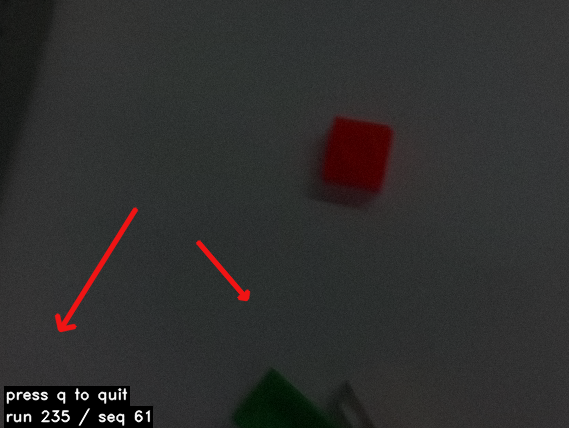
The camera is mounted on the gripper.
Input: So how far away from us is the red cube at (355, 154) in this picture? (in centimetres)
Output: 21.1
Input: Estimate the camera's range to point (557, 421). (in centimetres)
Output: 20.7
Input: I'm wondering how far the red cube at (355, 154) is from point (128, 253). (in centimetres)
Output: 6.5
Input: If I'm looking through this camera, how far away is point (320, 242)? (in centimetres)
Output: 21.7
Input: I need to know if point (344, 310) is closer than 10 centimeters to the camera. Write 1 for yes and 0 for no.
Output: 0
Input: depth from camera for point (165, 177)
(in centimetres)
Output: 22.1
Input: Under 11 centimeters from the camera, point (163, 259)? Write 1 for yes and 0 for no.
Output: 0
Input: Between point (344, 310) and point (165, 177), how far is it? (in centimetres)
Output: 5.9
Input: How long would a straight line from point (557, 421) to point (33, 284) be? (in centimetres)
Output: 13.5
